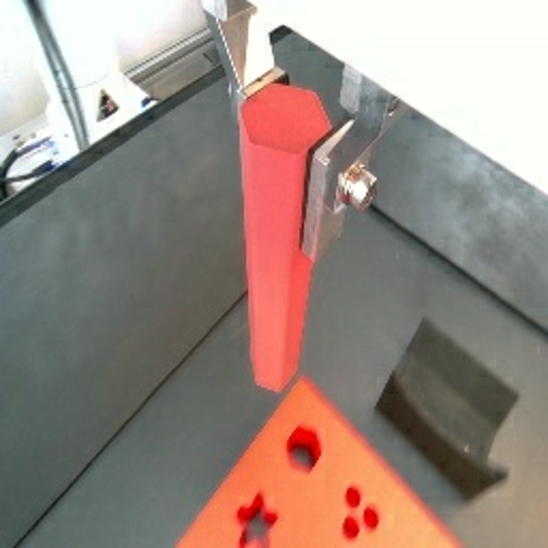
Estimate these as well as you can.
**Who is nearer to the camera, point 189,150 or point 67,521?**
Point 67,521.

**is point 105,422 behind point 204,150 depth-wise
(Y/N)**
N.

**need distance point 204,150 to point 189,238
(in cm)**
9.1 centimeters.

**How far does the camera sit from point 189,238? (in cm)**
43.6 centimeters.

